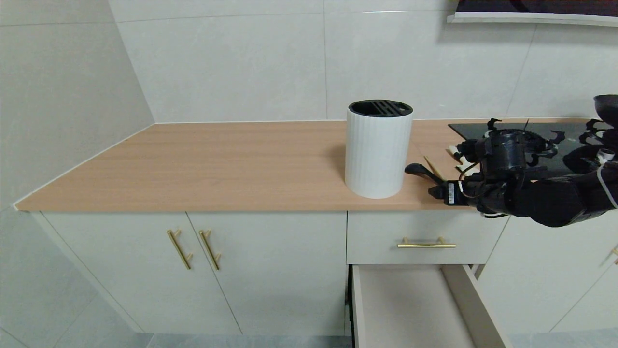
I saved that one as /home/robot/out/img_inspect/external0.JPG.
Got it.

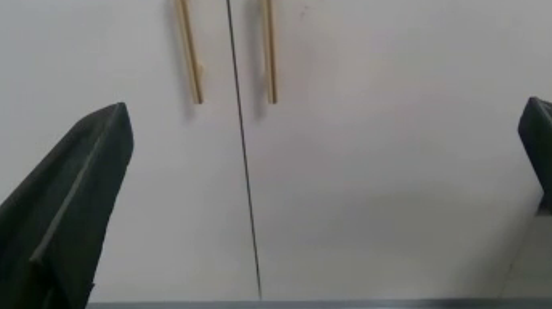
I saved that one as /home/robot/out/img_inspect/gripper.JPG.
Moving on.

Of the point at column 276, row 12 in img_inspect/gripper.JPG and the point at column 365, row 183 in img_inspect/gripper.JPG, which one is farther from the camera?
the point at column 365, row 183 in img_inspect/gripper.JPG
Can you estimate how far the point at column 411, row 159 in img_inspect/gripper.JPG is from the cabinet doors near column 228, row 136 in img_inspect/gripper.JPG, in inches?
8.8 inches
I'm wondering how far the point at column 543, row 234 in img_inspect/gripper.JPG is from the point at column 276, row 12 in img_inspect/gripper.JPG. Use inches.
20.4 inches
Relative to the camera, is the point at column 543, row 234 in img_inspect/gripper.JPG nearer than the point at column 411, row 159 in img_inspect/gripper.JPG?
nope
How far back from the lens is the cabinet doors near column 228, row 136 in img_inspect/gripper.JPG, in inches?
24.2 inches
